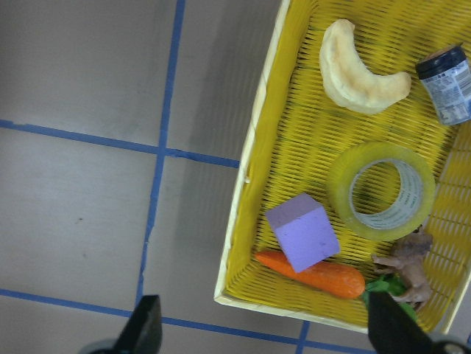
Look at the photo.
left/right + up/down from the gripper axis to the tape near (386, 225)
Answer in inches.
It's 6.3 in to the right and 0.8 in down in the gripper's frame.

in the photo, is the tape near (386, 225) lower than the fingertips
No.

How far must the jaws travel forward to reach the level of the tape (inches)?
9.3 in more.

